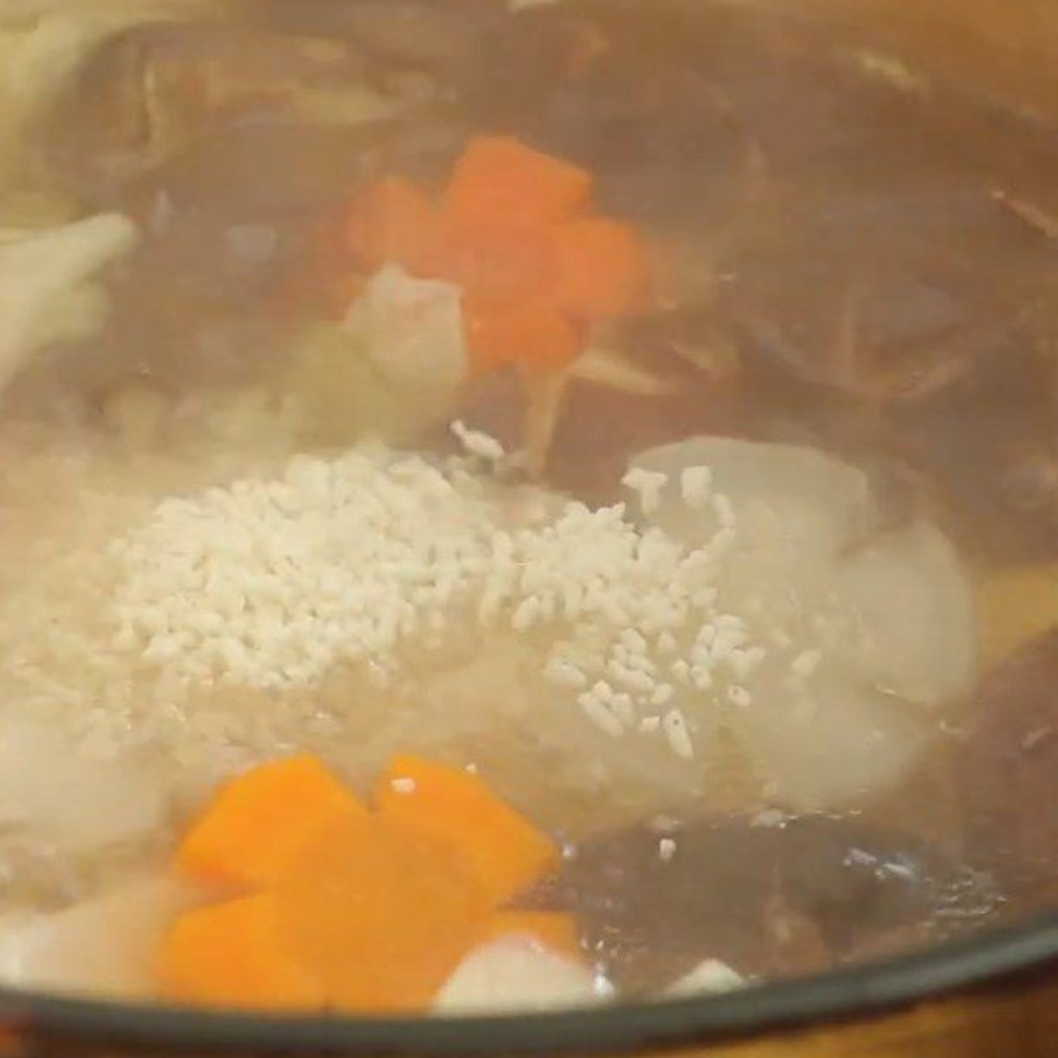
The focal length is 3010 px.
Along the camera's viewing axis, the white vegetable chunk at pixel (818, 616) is 14.2 inches out.
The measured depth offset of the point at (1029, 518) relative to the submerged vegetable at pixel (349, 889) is 2.4 inches.
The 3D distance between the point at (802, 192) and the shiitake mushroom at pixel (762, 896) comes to 5.2 inches.
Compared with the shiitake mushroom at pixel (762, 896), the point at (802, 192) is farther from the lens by 4.0 inches.
